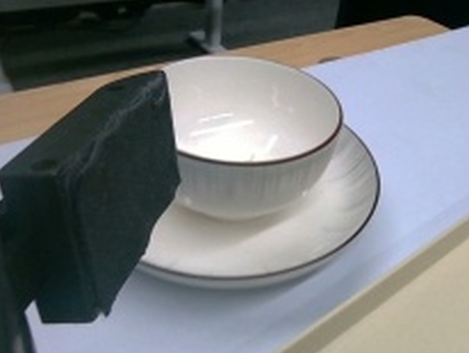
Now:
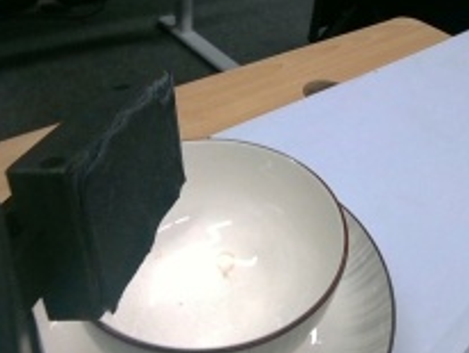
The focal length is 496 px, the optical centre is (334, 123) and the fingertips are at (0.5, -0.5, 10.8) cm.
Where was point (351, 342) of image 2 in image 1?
[343, 214]
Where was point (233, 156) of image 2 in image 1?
[257, 69]
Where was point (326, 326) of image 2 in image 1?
[325, 204]
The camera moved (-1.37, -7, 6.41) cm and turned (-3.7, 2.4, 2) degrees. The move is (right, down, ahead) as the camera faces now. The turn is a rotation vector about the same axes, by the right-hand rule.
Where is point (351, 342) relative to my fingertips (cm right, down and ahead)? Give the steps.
In image 1: (343, 214)
Lens distortion: small
Without the rotation = (343, 214) rotated by (3.7, -2.4, -2) degrees = (325, 181)
Shift in y = 181 - 342 = -161 px
Pixels from centre = 181 - 123 = 58 px
Depth = (focal length * move down - pixels from centre * move ahead) / shift = (496 * (-7) - 58 * 6.41) / (-161) = (-3472 - 371.78) / (-161) = -3843.78 / (-161) = 23.9 cm
Right of the camera = (x - centre x) * depth / focal length = (351 - 334) * 23.9 / 496 = 0.8 cm
Down from the camera = (y - centre y) * depth / focal length = (342 - 123) * 23.9 / 496 = 10.6 cm
From the fingertips = (right, down, depth) - fingertips = (0.8, 10.6, 23.9) - (0.5, -0.5, 10.8) = (0.3, 11.1, 13.1) cm
Would the fingertips close on that exact spot? no
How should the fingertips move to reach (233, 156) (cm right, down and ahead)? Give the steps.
In image 1: (257, 69)
Lens distortion: small
Without the rotation = (257, 69) rotated by (3.7, -2.4, -2) degrees = (232, 39)
Shift in y = 39 - 156 = -117 px
Pixels from centre = 39 - 123 = -84 px
Depth = (focal length * move down - pixels from centre * move ahead) / shift = (496 * (-7) - (-84) * 6.41) / (-117) = (-3472 - (-538.44)) / (-117) = -2933.56 / (-117) = 25.1 cm
Right of the camera = (x - centre x) * depth / focal length = (233 - 334) * 25.1 / 496 = -5.1 cm
Down from the camera = (y - centre y) * depth / focal length = (156 - 123) * 25.1 / 496 = 1.7 cm
From the fingertips = (right, down, depth) - fingertips = (-5.1, 1.7, 25.1) - (0.5, -0.5, 10.8) = (-5.6, 2.2, 14.3) cm
Would the fingertips close on that exact spot? no
